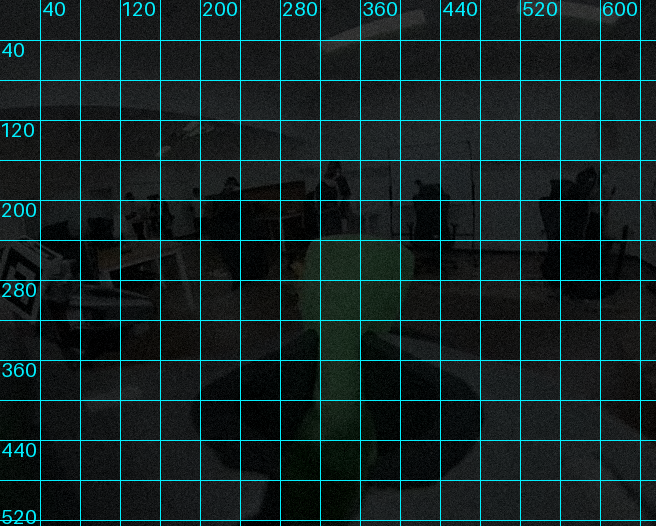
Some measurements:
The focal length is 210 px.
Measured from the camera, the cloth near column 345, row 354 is 0.3 ft away.
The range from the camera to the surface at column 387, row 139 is 9.4 ft.
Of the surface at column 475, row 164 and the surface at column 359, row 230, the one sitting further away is the surface at column 359, row 230.
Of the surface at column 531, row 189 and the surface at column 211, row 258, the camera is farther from the surface at column 211, row 258.
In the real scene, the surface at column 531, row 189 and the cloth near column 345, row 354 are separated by 11.9 ft, point to point.
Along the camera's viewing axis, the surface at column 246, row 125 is 7.7 ft out.
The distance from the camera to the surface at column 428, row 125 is 8.1 ft.
